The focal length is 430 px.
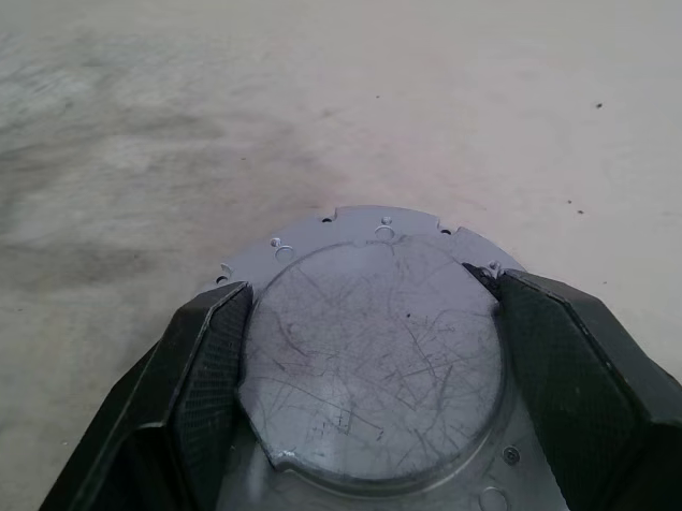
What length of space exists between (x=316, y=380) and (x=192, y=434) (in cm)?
2.9

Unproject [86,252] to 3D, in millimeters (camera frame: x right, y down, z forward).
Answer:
(-91, -1, 149)

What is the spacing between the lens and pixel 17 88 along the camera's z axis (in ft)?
0.71

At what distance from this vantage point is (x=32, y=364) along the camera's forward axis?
4.74 inches

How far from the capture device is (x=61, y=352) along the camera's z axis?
0.405ft

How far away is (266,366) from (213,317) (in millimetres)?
18

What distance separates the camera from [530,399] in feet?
0.27

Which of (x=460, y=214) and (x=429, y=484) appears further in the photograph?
(x=460, y=214)

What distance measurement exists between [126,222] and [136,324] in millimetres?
48

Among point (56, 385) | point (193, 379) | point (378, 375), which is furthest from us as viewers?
point (56, 385)

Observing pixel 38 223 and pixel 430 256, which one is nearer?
pixel 430 256

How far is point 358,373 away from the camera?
87 millimetres

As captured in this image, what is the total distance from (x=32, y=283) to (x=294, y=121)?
125mm

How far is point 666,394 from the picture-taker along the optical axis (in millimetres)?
57

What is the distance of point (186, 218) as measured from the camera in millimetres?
162

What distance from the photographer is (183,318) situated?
0.254 ft

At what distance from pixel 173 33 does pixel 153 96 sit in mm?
67

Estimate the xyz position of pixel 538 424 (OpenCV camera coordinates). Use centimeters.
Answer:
(3.7, 3.2, 8.0)

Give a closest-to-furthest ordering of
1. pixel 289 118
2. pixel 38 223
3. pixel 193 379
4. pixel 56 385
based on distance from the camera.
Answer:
1. pixel 193 379
2. pixel 56 385
3. pixel 38 223
4. pixel 289 118

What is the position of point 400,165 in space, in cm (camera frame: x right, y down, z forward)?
(2.5, -3.8, 18.1)

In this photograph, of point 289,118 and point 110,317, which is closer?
point 110,317

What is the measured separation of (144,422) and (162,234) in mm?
111

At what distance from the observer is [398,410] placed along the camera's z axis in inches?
3.24
